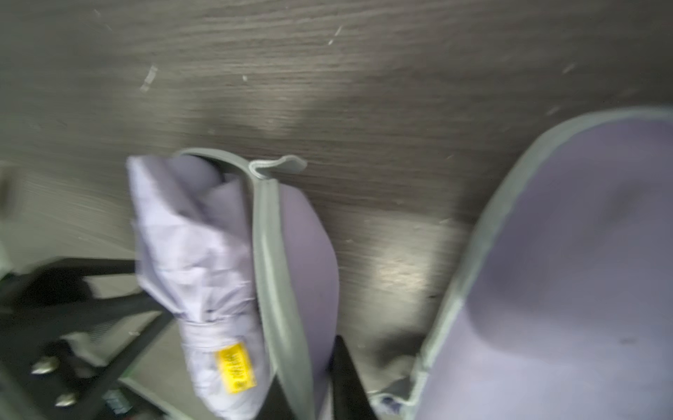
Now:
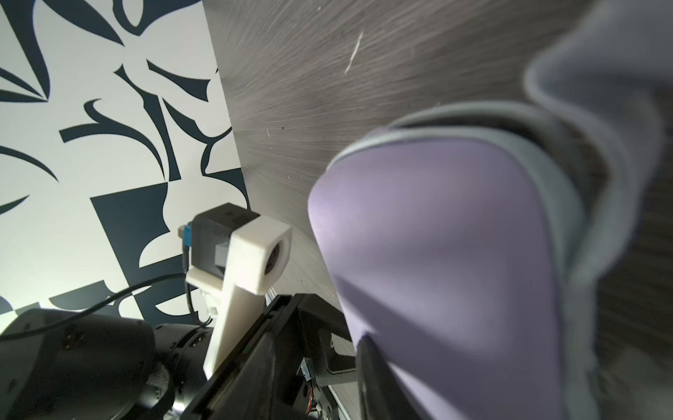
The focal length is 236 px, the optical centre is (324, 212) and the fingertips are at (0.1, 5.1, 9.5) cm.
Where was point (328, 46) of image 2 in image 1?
[122, 63]
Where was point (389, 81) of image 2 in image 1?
[181, 108]
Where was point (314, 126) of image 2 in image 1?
[113, 129]
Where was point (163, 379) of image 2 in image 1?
out of view
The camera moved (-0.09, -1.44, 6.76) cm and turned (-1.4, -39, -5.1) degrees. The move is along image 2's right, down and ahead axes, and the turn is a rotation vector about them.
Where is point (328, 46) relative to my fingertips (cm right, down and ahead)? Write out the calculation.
Same point in image 1: (122, 63)
Lens distortion: small
With the camera's turn undone = (122, 63) rotated by (1.4, 39, 5.1) degrees = (327, 83)
Disparity in y = 83 − 46 = 37 px
Pixels from centre = 83 − 212 = -129 px
Depth = (focal length × move down − pixels from centre × move ahead) / disparity = (236 × (-1.44) − (-129) × 6.76) / 37 = (-339.84 − (-872.04)) / 37 = 532.2 / 37 = 14.4 cm
Right of the camera ≈ 0.3 cm
Down from the camera ≈ -9.5 cm
Offset = (right, down, depth) − fingertips = (0.3, -9.5, 14.4) − (0.1, 5.1, 9.5) = (0.2, -14.6, 4.9) cm
Would the fingertips close on that exact spot? no
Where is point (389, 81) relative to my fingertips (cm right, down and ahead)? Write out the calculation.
Same point in image 1: (181, 108)
Lens distortion: small
With the camera's turn undone = (181, 108) rotated by (1.4, 39, 5.1) degrees = (364, 111)
Disparity in y = 111 − 81 = 30 px
Pixels from centre = 111 − 212 = -101 px
Depth = (focal length × move down − pixels from centre × move ahead) / disparity = (236 × (-1.44) − (-101) × 6.76) / 30 = (-339.84 − (-682.76)) / 30 = 342.92 / 30 = 11.4 cm
Right of the camera ≈ 3.2 cm
Down from the camera ≈ -5.9 cm
Offset = (right, down, depth) − fingertips = (3.2, -5.9, 11.4) − (0.1, 5.1, 9.5) = (3.1, -11.0, 1.9) cm
Would the fingertips close on that exact spot? no
